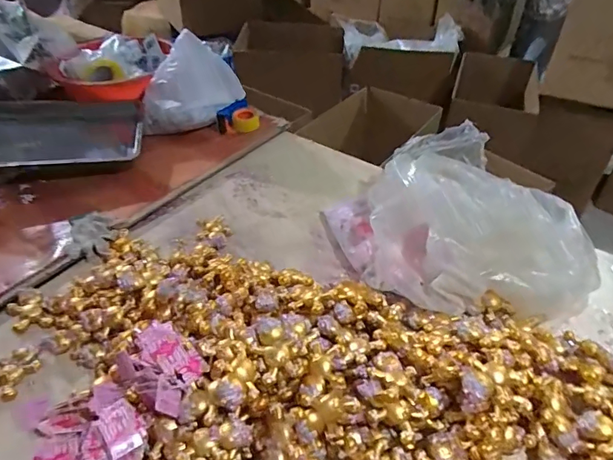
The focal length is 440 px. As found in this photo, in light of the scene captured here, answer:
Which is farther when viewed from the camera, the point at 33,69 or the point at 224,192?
the point at 33,69

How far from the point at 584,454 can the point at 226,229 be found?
0.827 metres

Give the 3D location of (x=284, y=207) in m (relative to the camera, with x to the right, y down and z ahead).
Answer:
(-0.059, -0.061, 1.190)

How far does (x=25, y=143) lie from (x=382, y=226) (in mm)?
1256

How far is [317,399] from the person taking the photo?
68.5 cm

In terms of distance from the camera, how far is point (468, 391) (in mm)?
686

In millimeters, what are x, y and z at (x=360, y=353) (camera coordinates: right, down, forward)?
(93, 213, 772)

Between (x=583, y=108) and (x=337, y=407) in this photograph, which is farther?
(x=583, y=108)

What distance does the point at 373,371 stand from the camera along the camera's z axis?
0.726 metres

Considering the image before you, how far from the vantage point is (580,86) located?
194.2 cm

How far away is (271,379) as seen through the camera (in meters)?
0.713

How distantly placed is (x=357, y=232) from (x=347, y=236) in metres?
0.039

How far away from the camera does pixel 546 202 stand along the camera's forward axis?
1016mm

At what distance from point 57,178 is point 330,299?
36.13 inches

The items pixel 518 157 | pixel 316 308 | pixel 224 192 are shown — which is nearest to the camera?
pixel 316 308

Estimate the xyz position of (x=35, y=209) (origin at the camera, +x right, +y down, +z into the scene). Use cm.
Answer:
(-76.2, -5.9, 122.9)

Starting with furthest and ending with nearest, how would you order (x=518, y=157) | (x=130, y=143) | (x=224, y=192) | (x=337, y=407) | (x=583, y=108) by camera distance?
(x=518, y=157)
(x=583, y=108)
(x=130, y=143)
(x=224, y=192)
(x=337, y=407)

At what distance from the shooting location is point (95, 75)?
1.587 metres

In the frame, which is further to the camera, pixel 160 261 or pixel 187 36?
pixel 187 36

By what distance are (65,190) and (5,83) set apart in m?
0.492

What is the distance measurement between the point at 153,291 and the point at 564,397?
2.435 feet

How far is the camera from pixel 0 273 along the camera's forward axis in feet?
3.232

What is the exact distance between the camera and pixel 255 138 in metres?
1.482
